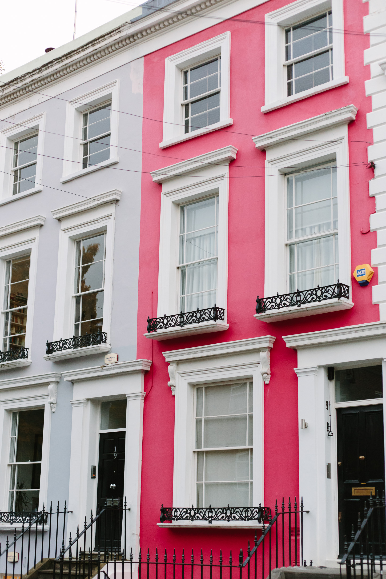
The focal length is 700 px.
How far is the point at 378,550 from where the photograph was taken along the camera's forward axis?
913 cm

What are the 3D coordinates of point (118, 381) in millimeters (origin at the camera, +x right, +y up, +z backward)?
(-1348, -1662, -12648)

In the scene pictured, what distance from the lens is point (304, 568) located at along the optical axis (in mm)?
8922

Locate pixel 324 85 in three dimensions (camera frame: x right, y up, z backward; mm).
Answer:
(2071, 3214, -11047)

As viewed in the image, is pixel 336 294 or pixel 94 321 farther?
pixel 94 321

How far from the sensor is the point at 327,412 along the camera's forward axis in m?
10.0

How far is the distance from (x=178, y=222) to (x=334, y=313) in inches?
153

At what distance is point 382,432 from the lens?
9.57m

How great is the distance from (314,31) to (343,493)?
24.5 ft

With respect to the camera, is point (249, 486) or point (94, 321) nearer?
point (249, 486)

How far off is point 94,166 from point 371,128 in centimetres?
612

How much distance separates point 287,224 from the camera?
37.0 ft

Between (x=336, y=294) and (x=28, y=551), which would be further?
(x=28, y=551)

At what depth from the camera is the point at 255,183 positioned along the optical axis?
11617 mm

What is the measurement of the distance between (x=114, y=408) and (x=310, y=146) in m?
5.95

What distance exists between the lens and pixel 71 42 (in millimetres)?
15781

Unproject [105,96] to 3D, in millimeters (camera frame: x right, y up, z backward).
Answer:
(-1858, 4082, -14820)

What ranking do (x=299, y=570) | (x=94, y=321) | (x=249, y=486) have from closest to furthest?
(x=299, y=570) < (x=249, y=486) < (x=94, y=321)

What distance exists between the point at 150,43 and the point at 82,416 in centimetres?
749

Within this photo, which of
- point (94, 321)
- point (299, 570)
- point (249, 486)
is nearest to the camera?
point (299, 570)

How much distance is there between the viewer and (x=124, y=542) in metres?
11.8

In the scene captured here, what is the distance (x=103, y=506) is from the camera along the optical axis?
12.4 metres

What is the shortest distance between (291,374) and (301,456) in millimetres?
1240
